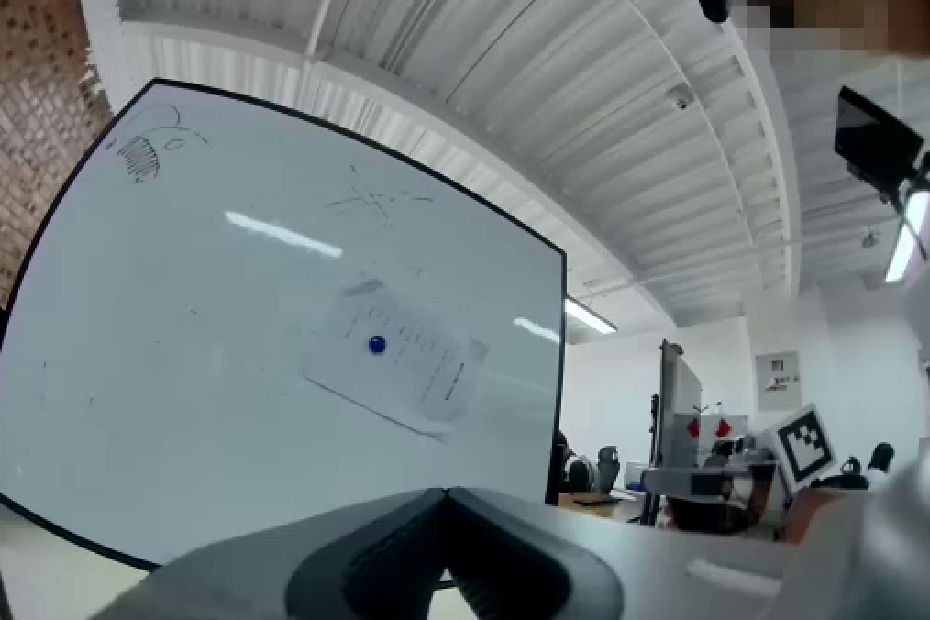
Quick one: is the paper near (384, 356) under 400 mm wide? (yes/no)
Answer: yes
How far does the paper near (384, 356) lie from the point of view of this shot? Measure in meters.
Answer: 0.484 m
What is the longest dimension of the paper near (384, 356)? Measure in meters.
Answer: 0.309 m
